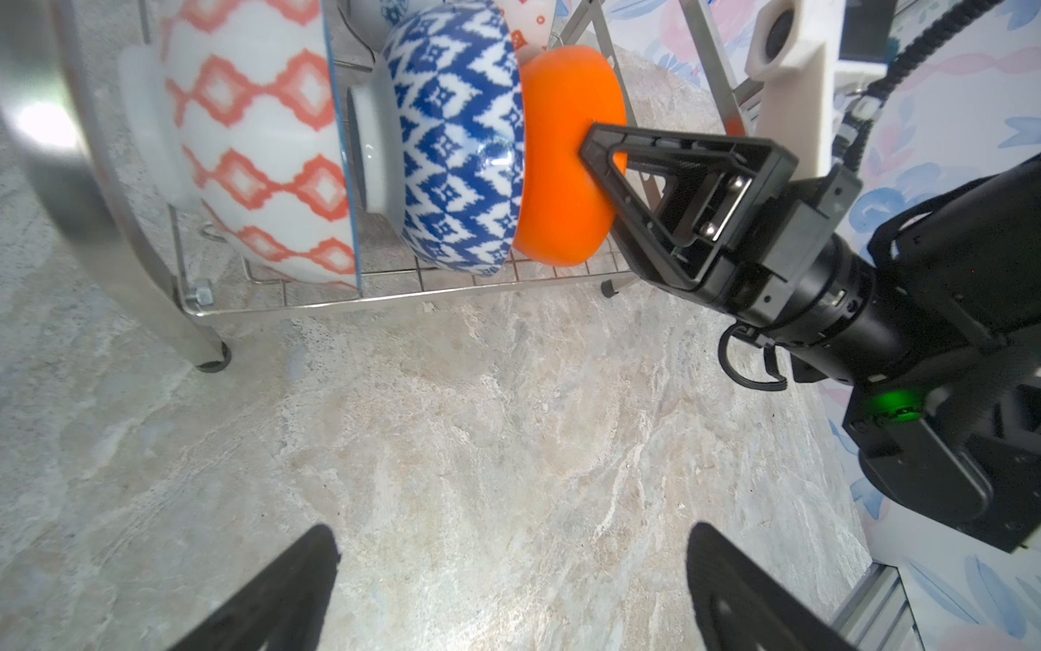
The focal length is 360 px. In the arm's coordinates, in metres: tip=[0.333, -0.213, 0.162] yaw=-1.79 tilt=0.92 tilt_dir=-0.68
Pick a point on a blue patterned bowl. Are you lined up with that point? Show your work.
Blue patterned bowl: pixel (453, 73)
Spot straight below the gripper: (388, 497)
Offset right in the image ≈ -0.023 m, ignoring height (the point only appears right of the landing spot because of the viewpoint)
Offset up in the image ≈ 0.140 m
Image right, in the arm's axes = (cos(yaw), sin(yaw)) = (cos(-1.79), sin(-1.79)) = (-0.217, -0.976)
Image up, in the arm's axes = (-sin(yaw), cos(yaw)) = (0.976, -0.217)
Move = offset right × image right + offset up × image up = -0.023 × (-0.217, -0.976) + 0.140 × (0.976, -0.217) = (0.142, -0.008) m
New position = tip + move = (0.333, -0.213) + (0.142, -0.008) = (0.475, -0.221) m
Length of the move = √(0.142² + (-0.008)²) = 0.142 m
Lined up (within 0.02 m)? 0.142 ≥ 0.02, so no
